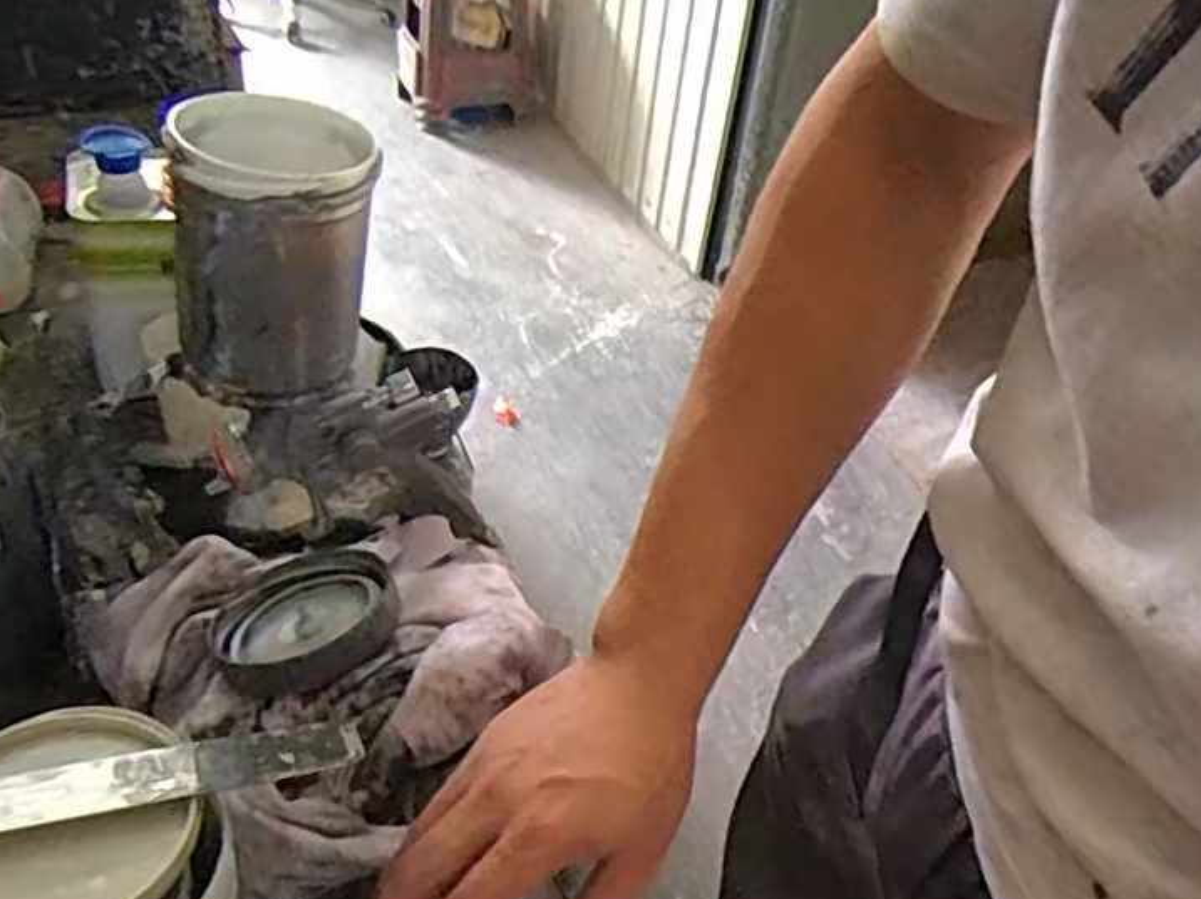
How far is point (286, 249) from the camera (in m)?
0.439
